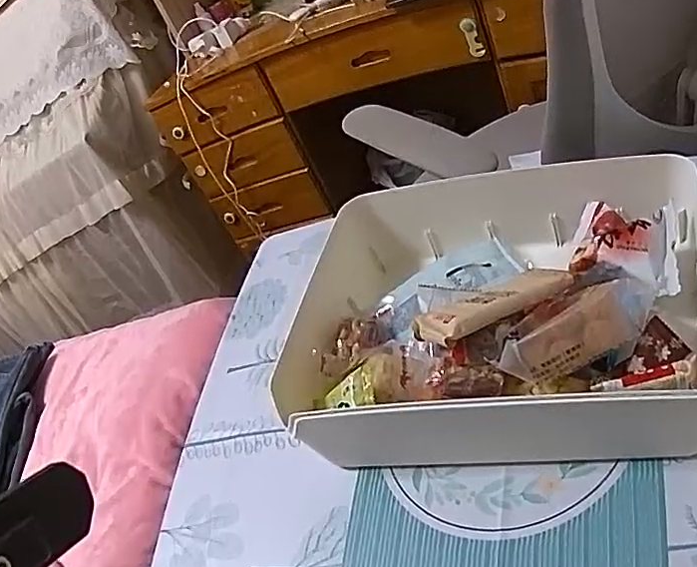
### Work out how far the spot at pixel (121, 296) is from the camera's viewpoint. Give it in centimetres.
177.0 centimeters

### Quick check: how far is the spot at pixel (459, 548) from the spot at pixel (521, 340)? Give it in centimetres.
14.5 centimeters

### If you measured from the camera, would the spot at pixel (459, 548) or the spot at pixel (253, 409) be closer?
The spot at pixel (459, 548)

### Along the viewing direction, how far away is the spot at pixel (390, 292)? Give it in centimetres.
58.0 centimeters

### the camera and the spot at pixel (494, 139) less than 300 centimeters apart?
Yes

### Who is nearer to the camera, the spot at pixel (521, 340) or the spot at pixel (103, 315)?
The spot at pixel (521, 340)

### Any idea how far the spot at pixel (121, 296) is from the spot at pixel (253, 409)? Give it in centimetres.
135.6 centimeters

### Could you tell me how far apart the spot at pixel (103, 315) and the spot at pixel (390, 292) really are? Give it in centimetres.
148.8 centimeters

